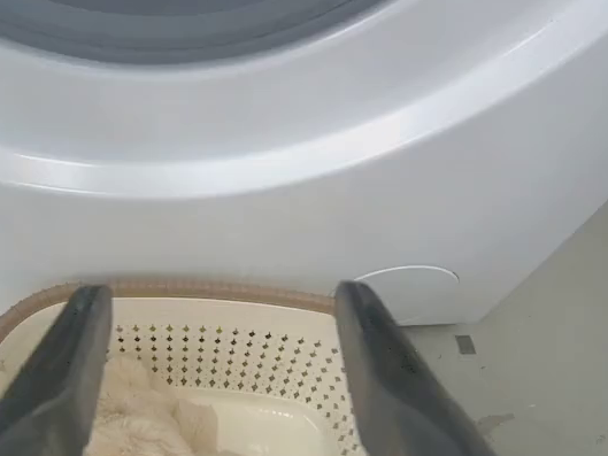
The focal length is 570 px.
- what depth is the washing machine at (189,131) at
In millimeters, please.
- 312 mm.
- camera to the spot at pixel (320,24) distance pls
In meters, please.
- About 0.273 m.
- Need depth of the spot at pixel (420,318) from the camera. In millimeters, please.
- It's 528 mm away.
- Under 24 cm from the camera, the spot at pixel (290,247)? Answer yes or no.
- No
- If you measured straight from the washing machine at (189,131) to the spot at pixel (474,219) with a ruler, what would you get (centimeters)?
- I'd say 20.4 cm.
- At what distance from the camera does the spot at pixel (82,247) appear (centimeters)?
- Maybe 35.3 cm.
